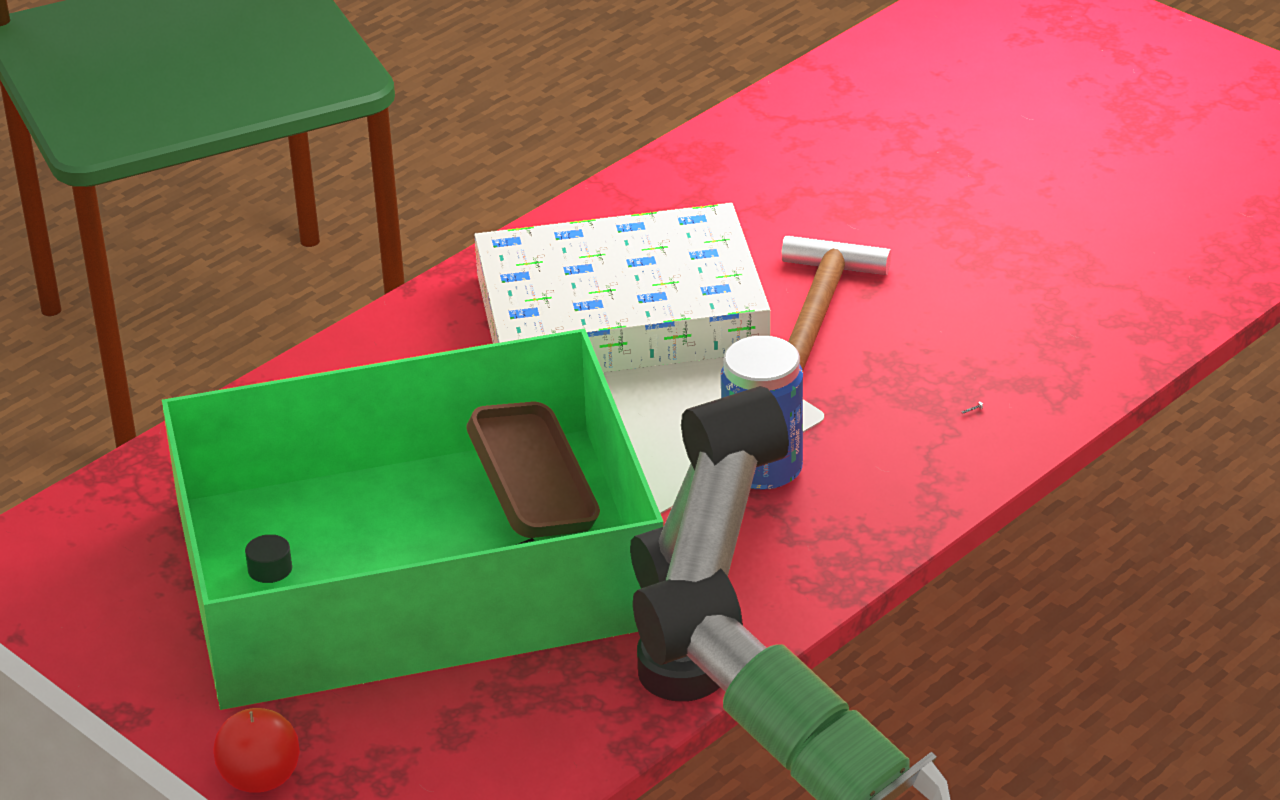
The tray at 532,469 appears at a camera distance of 2.83 m.
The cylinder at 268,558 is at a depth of 2.76 m.
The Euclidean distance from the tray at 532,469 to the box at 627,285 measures 0.30 m.
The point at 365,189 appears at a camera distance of 4.47 m.
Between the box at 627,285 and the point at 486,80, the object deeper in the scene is the point at 486,80.
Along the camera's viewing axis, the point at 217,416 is 2.83 m out.
